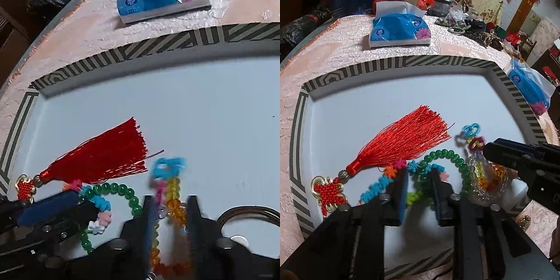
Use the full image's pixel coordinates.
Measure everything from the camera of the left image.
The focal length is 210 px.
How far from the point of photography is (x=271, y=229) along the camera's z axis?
0.108 metres

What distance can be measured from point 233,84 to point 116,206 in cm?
14.2

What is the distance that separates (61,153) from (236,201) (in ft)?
0.578

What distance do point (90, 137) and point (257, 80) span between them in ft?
0.541

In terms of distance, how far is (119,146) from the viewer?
0.183 meters

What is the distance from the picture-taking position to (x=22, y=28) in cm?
71.6

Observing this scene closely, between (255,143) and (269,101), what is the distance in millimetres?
41

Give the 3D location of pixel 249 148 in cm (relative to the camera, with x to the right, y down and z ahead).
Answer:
(7.8, 0.5, 13.8)

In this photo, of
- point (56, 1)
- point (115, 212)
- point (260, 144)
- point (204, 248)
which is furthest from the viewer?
point (56, 1)

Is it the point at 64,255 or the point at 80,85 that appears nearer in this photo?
the point at 64,255

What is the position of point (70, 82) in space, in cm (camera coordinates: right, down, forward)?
(-8.9, -7.2, 25.3)

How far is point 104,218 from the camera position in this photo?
0.161 m

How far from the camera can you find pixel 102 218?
0.161 m

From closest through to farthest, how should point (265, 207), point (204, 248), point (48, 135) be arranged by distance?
point (204, 248) → point (265, 207) → point (48, 135)

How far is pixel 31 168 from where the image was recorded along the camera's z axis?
23.3cm

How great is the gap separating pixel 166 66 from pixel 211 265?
187 millimetres

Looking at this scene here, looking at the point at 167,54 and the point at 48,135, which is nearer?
the point at 167,54

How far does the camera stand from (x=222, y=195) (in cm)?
13.3

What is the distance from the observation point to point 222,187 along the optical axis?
0.135m

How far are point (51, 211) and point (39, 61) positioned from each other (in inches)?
13.23

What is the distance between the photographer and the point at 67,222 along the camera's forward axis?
13.3 cm

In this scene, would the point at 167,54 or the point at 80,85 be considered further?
the point at 80,85

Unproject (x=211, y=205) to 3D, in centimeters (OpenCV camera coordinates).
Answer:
(4.8, 4.4, 13.3)
